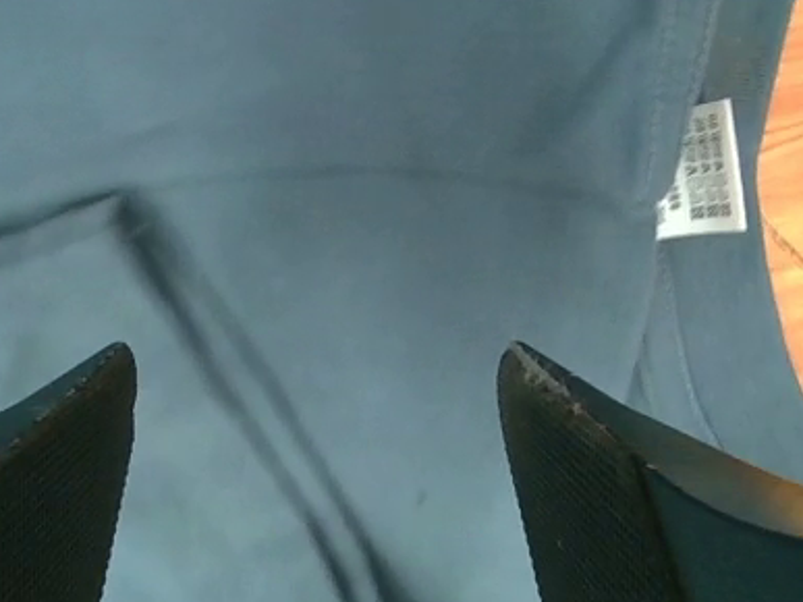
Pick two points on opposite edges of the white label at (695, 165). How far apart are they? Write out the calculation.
Physical size ≈ 2.4 cm
Opposite edges: (691, 118), (702, 233)
Size in pixels = √((702 - 691)² + (233 - 118)²) = 116 px
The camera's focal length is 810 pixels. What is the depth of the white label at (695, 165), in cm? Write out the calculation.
Distance from the camera = focal length · physical size / size in pixels = 810 · 2.4 / 116 = 16.8 cm
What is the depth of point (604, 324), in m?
0.18
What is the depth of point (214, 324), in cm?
18.9
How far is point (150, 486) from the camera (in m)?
0.20
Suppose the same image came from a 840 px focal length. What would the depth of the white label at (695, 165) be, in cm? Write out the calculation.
Distance from the camera = focal length · physical size / size in pixels = 840 · 2.4 / 116 = 17.4 cm
